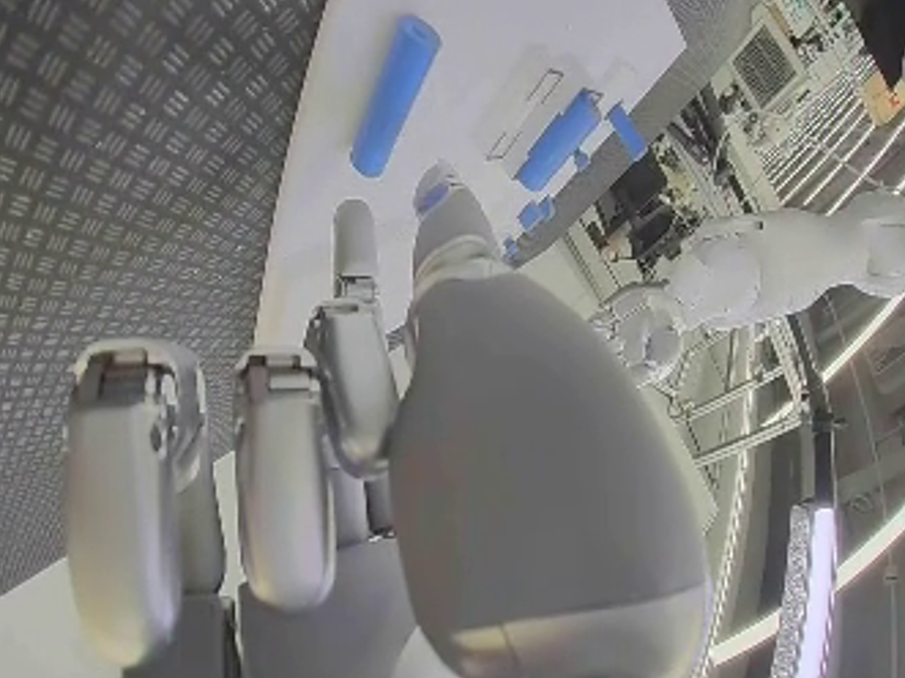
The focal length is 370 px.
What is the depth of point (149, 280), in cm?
12.3
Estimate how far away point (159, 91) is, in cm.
7.6
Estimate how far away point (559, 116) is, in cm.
19.4
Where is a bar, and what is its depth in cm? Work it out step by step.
Position in the image: (395, 97)
Endpoints: (363, 172), (423, 22)
Size in pixels = √((423 - 363)² + (172 - 22)²) = 162 px
Actual size ≈ 4.8 cm
Depth = focal length · actual size / size in pixels = 370 · 4.8 / 162 = 11.0 cm
